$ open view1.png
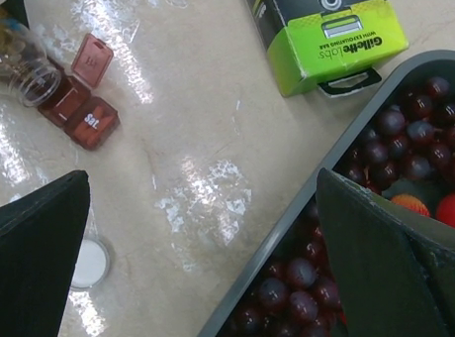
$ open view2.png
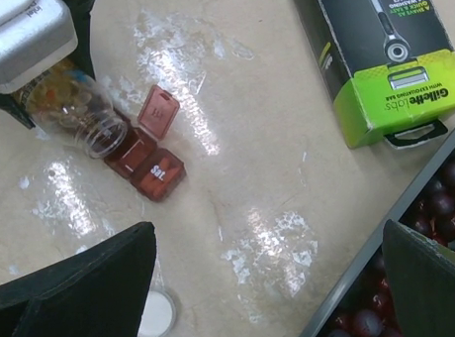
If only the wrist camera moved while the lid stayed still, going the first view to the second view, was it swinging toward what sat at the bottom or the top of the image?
The top.
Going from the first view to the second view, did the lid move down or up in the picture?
Down.
